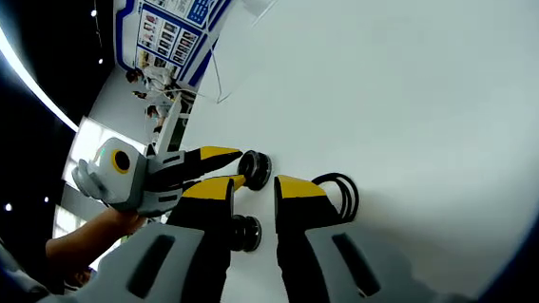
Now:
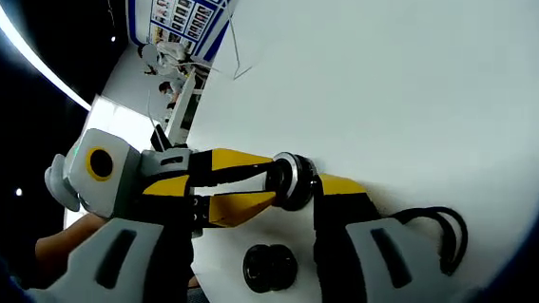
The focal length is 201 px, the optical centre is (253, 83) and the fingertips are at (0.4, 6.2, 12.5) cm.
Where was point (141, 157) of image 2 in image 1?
[147, 159]
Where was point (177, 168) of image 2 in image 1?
[176, 163]
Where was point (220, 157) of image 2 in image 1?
[206, 151]
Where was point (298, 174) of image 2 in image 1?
[258, 164]
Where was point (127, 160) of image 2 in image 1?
[139, 161]
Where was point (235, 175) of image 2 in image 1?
[216, 162]
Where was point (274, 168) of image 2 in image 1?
[244, 159]
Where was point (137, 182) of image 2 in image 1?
[146, 176]
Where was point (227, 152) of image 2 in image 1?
[211, 148]
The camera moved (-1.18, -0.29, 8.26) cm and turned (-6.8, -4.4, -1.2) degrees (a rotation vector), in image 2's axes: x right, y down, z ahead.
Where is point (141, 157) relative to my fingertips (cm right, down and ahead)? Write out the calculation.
Match in image 1: (147, 159)
Lens distortion: too large to triangulate
Depth by eye ≈ 16.9 cm
Right of the camera ≈ -11.3 cm
Down from the camera ≈ 7.4 cm
From the fingertips = (right, down, depth) - fingertips = (-11.3, 7.4, 16.9) - (0.4, 6.2, 12.5) = (-11.7, 1.2, 4.4) cm
Between the fingers? no
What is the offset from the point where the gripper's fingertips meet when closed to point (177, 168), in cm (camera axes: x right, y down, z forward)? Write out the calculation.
Match in image 1: (176, 163)
Lens distortion: significant, but it mostly cancels in the depth
With the camera's turn undone = (176, 163) rotated by (6.8, 4.4, 1.2) degrees = (194, 134)
Shift in y = 134 - 168 = -34 px
Pixels from centre = 134 - 83 = 51 px
Depth = (focal length · move down - pixels from centre · move ahead) / shift = (201 · (-0.29) - 51 · 8.26) / (-34) = (-58.29 - 421.26) / (-34) = -479.55 / (-34) = 14.1 cm
Right of the camera ≈ -6.1 cm
Down from the camera ≈ 6.8 cm
From the fingertips = (right, down, depth) - fingertips = (-6.1, 6.8, 14.1) - (0.4, 6.2, 12.5) = (-6.5, 0.6, 1.6) cm
Between the fingers? no
